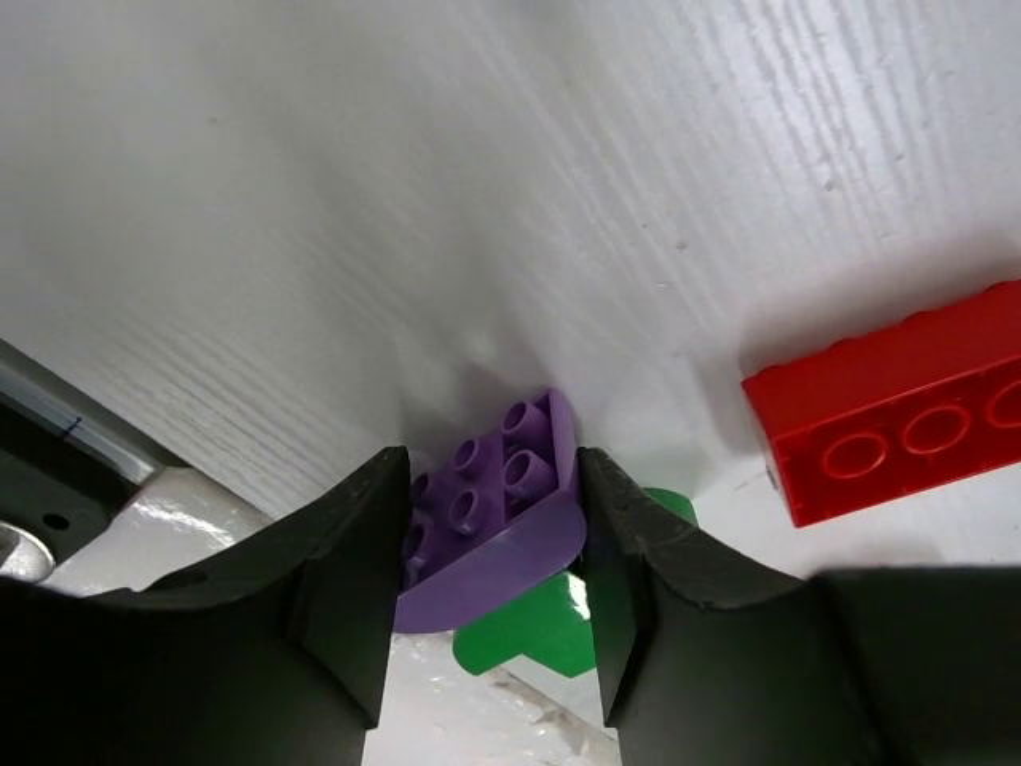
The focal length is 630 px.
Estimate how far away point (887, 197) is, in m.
0.117
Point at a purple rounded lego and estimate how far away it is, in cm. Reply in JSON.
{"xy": [496, 514], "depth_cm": 13.0}
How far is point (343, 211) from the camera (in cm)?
11.7
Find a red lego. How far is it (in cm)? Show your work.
Position in the image: (895, 423)
Edge pixels: (879, 330), (935, 486)
Size in the image = √((935 − 879)² + (486 − 330)²) = 166 px
Real size ≈ 3.6 cm
Distance = focal length × real size / size in the image = 630 × 3.6 / 166 = 13.7 cm
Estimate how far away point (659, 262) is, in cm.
12.5
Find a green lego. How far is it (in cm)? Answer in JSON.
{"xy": [533, 634], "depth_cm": 15.2}
